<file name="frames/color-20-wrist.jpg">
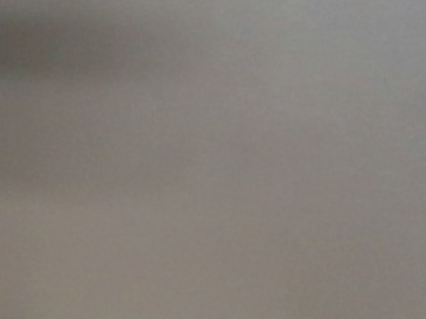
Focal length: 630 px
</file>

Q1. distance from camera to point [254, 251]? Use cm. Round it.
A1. about 53 centimeters

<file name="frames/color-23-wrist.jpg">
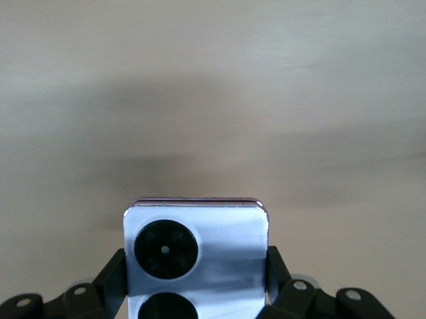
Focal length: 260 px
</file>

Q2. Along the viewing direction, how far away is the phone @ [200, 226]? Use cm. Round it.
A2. about 13 centimeters

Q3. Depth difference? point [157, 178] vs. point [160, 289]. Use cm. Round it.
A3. about 16 centimeters

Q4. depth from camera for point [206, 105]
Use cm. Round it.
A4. about 27 centimeters

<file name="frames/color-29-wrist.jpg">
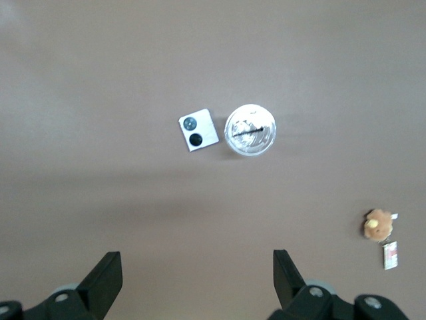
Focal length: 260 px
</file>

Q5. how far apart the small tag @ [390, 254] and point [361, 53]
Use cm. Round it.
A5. about 52 centimeters

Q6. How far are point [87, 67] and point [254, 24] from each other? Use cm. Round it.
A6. about 41 centimeters

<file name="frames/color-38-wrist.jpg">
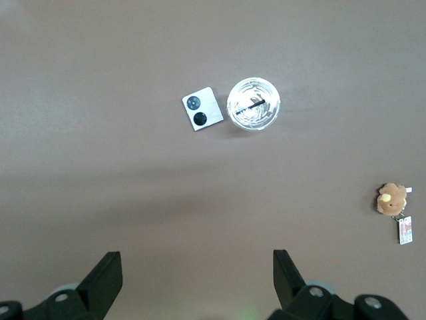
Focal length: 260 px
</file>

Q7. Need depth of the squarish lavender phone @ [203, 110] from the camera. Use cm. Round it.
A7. about 62 centimeters

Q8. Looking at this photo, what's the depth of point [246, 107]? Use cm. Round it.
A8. about 49 centimeters

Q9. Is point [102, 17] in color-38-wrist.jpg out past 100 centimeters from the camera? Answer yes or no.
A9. no

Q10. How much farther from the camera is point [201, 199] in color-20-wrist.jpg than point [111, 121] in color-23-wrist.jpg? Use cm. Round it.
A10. 22 centimeters

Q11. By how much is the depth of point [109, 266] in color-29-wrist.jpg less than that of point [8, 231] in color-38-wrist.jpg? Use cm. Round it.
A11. 55 centimeters

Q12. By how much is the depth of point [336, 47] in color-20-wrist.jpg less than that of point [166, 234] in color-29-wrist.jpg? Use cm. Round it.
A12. 22 centimeters

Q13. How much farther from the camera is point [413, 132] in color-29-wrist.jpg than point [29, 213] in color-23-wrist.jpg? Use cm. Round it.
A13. 32 centimeters

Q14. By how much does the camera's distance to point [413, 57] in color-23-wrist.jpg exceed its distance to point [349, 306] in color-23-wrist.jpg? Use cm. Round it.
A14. about 16 centimeters

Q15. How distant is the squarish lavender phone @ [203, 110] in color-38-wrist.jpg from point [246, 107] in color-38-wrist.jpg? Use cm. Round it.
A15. about 15 centimeters

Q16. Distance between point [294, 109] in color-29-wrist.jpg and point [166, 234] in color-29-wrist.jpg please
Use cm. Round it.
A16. about 45 centimeters

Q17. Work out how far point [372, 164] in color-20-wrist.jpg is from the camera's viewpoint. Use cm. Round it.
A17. about 49 centimeters

